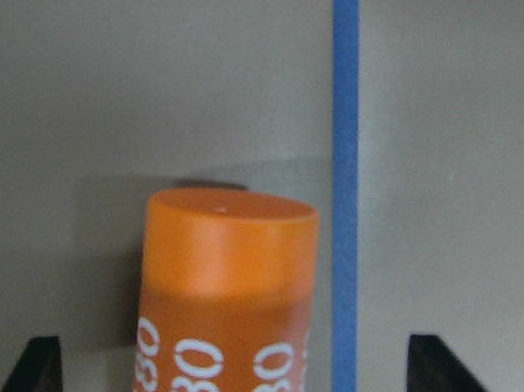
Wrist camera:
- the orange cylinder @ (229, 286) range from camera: 14 cm
